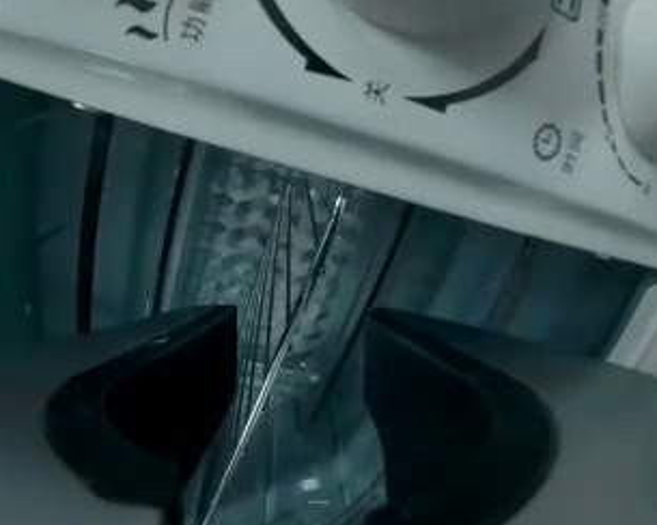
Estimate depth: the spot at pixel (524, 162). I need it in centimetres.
Its depth is about 4.6 cm.
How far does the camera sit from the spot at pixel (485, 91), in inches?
1.6 in, roughly.
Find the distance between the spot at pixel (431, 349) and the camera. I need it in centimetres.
Approximately 7.5 cm.
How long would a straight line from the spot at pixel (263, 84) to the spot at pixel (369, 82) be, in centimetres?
Roughly 1.4 cm.
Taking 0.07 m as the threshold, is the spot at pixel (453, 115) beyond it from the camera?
no
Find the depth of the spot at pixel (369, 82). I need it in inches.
Somewhere near 1.5 in.
